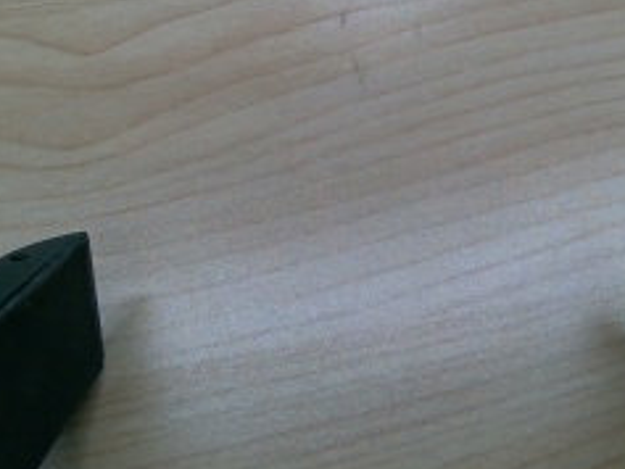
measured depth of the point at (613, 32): 126 mm.
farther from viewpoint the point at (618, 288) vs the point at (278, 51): The point at (278, 51).
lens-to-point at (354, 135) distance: 116 mm.
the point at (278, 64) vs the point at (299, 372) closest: The point at (299, 372).
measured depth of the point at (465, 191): 110 mm.
